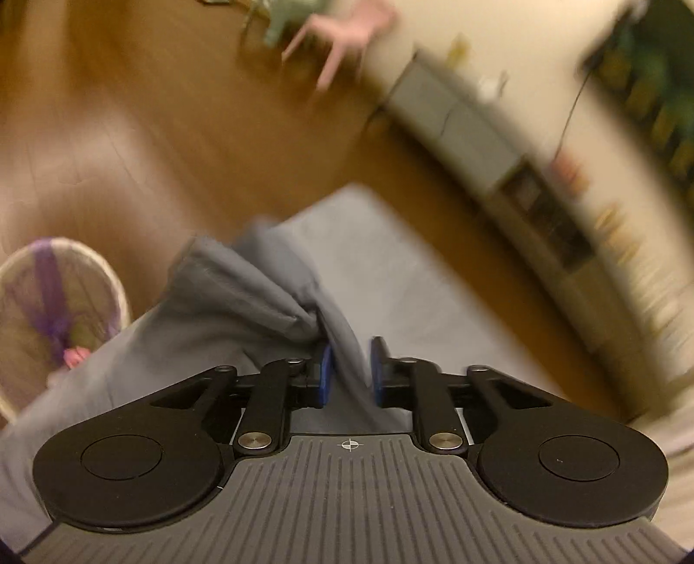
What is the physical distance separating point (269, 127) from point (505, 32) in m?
1.46

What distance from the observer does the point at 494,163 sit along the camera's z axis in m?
1.68

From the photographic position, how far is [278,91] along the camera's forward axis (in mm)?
1737

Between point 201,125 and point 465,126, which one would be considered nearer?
point 201,125

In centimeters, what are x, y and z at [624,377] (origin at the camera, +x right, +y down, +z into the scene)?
(193.3, 72.6, 165.0)

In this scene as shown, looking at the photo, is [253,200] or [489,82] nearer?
[253,200]

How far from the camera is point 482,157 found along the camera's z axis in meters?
1.70

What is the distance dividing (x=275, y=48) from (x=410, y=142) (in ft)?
4.34

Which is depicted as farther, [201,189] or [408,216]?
[408,216]

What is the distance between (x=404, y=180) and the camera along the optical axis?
5.700 ft

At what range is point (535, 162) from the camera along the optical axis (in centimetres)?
153.8

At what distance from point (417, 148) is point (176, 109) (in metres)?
1.44

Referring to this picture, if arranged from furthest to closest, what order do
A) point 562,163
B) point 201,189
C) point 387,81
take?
point 387,81
point 562,163
point 201,189

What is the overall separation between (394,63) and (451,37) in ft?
1.34

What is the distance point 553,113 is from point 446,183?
813 millimetres

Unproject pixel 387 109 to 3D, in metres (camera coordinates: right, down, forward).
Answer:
(0.208, -1.038, 1.866)

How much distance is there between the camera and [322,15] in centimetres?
177.0

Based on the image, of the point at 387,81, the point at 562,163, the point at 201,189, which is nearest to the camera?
the point at 201,189

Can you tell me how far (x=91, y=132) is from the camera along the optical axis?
100.2 cm

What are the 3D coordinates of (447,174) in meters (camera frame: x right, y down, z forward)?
(0.578, -0.628, 1.920)

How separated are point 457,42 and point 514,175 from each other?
2.857ft

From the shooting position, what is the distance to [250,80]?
169.2 centimetres

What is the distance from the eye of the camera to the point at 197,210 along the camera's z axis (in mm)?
1076
